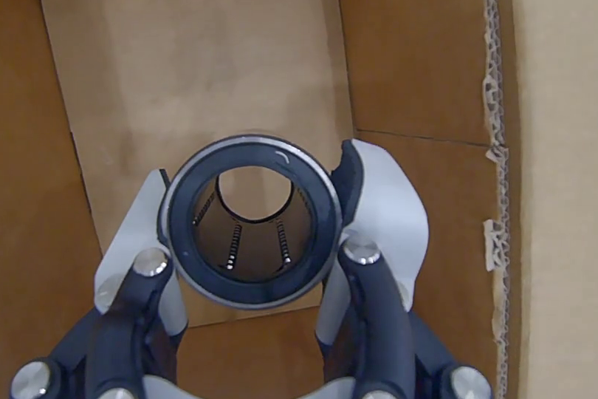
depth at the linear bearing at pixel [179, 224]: 97 mm
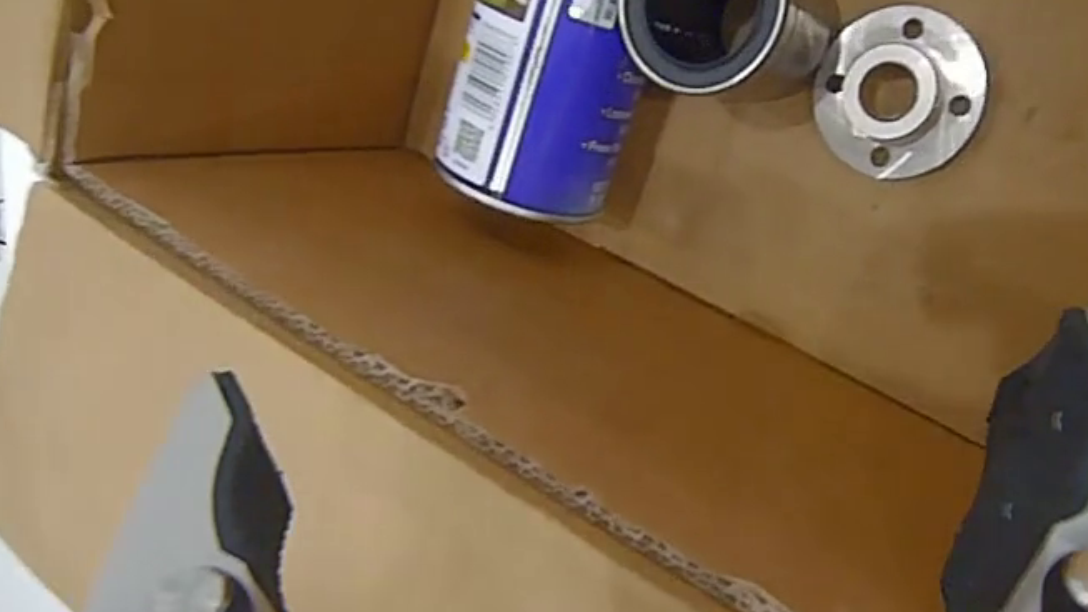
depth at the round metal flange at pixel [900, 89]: 272 mm
